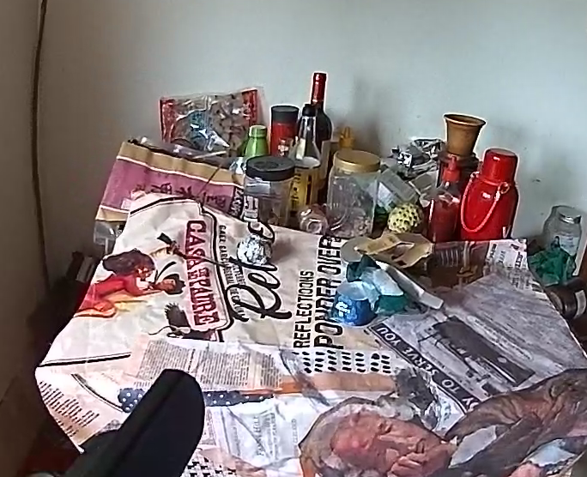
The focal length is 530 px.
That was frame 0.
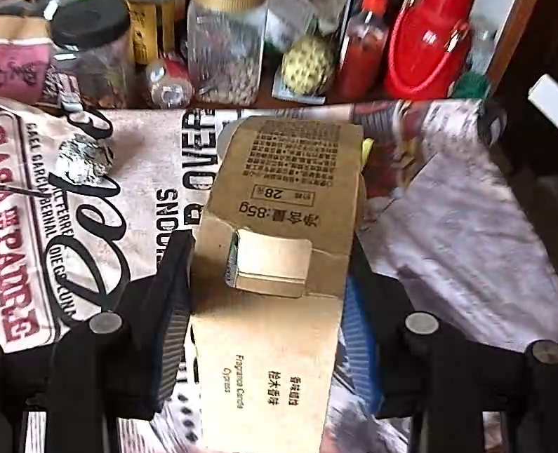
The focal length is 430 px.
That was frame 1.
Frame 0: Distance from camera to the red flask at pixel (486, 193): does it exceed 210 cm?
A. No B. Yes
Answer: A.
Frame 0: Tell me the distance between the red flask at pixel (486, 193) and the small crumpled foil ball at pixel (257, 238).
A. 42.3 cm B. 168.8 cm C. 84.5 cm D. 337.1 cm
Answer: A.
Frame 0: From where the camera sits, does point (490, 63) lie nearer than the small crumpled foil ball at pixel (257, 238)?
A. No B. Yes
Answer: A.
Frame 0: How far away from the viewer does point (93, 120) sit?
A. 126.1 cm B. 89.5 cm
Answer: A.
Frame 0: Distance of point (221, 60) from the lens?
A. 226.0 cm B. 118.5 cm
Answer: B.
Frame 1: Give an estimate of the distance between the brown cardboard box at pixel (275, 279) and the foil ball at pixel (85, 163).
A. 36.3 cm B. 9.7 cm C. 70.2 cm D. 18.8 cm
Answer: A.
